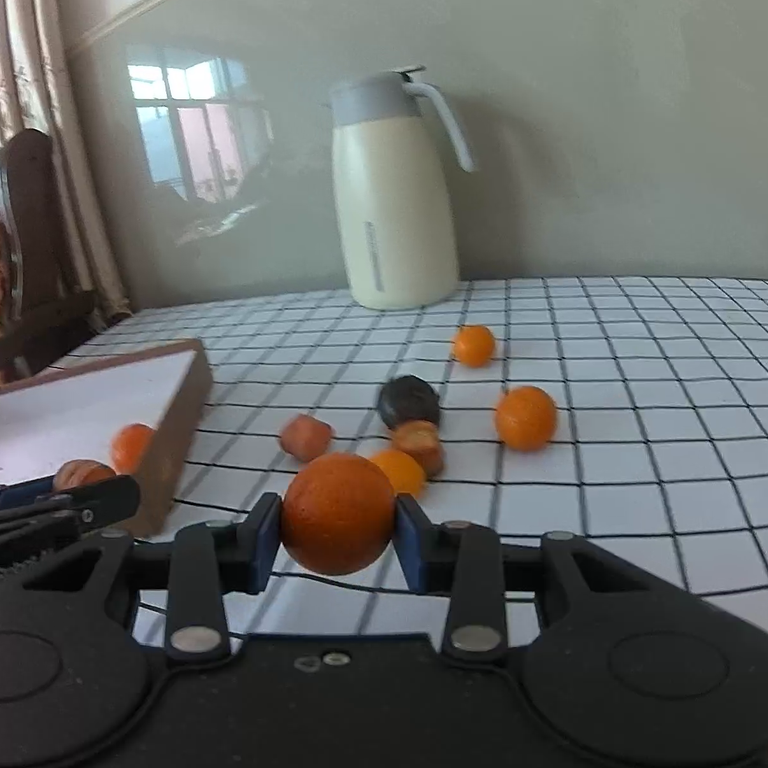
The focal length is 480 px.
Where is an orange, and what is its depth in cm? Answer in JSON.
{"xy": [340, 504], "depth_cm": 12.0}
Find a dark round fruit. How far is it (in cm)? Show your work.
Pixel: (407, 397)
Edges: (377, 404), (438, 398)
Span in the image = √((438 - 377)² + (404 - 398)²) = 61 px
Physical span ≈ 4.0 cm
Depth = focal length · physical span / span in the image = 480 · 4.0 / 61 = 31.5 cm
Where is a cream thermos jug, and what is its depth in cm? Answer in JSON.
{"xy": [393, 207], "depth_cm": 48.3}
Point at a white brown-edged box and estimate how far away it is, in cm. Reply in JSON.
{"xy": [7, 435], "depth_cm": 42.2}
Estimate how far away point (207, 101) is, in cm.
62.2
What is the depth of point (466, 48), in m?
0.478
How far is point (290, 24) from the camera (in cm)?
52.8
